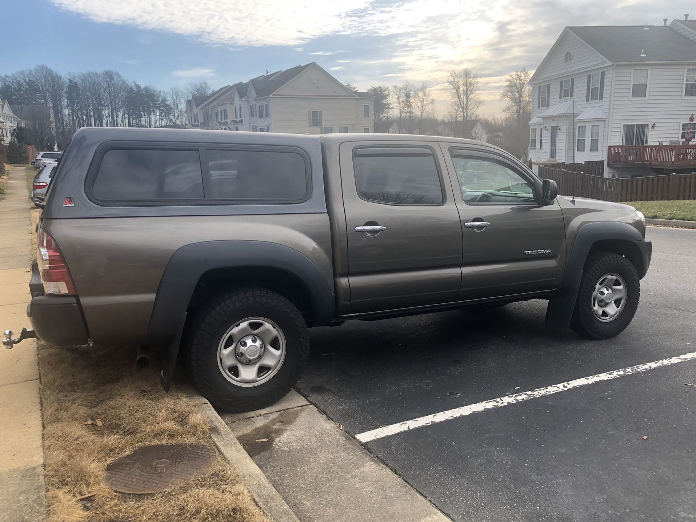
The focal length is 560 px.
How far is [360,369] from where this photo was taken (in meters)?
4.98

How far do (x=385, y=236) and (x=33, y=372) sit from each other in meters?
3.03

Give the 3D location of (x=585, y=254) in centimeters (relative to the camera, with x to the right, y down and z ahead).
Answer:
(221, -6, 523)

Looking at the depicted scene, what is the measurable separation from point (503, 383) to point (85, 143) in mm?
3574

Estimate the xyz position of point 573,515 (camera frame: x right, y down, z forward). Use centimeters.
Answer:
(117, 132, 292)

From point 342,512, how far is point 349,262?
1860mm

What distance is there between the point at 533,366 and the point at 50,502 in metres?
3.80

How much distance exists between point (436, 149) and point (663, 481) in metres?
2.91

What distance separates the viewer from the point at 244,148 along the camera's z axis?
13.3ft

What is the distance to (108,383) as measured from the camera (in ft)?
14.0

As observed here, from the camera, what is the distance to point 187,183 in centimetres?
386

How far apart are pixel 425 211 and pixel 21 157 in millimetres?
55881

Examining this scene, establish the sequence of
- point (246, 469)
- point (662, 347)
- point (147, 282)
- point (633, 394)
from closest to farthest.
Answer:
point (246, 469) → point (147, 282) → point (633, 394) → point (662, 347)

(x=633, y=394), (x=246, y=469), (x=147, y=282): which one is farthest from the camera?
(x=633, y=394)

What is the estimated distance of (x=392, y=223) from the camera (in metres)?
4.38

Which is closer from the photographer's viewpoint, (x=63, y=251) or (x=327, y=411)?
(x=63, y=251)

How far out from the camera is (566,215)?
17.0 feet

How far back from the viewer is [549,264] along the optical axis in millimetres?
5125

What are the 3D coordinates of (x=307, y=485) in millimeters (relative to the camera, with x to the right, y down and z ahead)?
(-231, 1272, 3184)

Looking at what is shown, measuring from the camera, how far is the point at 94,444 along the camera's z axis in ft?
10.9

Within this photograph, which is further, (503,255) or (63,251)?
(503,255)

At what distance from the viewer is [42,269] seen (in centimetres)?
353

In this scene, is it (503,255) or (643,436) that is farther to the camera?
(503,255)
